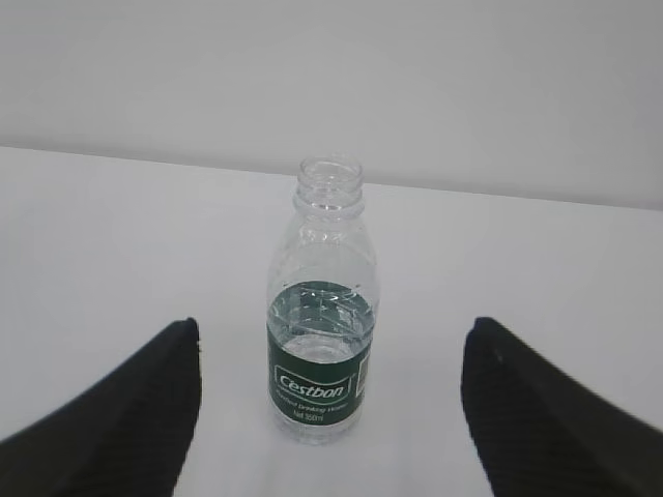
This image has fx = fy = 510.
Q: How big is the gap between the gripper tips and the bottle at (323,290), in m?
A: 0.119
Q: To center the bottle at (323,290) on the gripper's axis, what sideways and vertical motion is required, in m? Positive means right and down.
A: (-0.001, 0.052)
